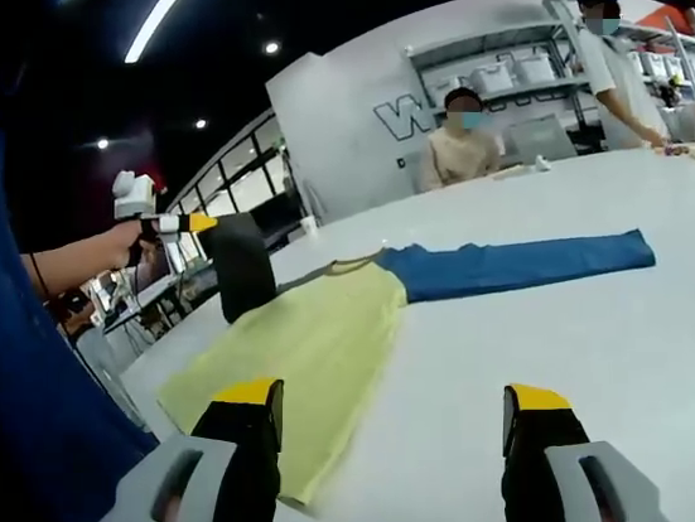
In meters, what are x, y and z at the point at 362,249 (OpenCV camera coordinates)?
(0.036, -0.028, 0.634)

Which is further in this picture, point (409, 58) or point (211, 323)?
point (409, 58)

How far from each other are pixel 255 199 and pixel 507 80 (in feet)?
12.904

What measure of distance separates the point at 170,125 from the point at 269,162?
1755 mm

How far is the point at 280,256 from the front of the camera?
3.526 ft

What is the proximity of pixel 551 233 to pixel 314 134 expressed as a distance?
293.7 cm

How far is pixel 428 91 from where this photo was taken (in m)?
2.218

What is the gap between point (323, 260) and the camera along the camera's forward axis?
68.8 cm

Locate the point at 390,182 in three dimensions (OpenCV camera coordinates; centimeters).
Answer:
(45.3, -85.8, 278.8)

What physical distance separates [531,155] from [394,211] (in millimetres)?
1121

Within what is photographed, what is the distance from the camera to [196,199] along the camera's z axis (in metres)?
4.877

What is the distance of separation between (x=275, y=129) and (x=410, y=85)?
7.154ft

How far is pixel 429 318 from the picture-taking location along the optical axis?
0.859ft

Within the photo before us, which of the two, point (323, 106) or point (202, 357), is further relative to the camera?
point (323, 106)

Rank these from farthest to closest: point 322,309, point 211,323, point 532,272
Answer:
point 211,323
point 322,309
point 532,272

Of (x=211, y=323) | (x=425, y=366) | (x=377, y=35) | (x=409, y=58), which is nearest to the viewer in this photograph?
(x=425, y=366)

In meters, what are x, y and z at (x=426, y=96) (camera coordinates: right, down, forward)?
(0.759, -1.697, 2.272)

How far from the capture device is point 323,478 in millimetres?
130

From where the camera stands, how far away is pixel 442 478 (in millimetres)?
103

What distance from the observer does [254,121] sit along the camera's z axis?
3.650m

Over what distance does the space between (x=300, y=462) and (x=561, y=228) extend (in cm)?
42.5

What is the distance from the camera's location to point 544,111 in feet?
5.856

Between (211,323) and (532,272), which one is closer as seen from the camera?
(532,272)
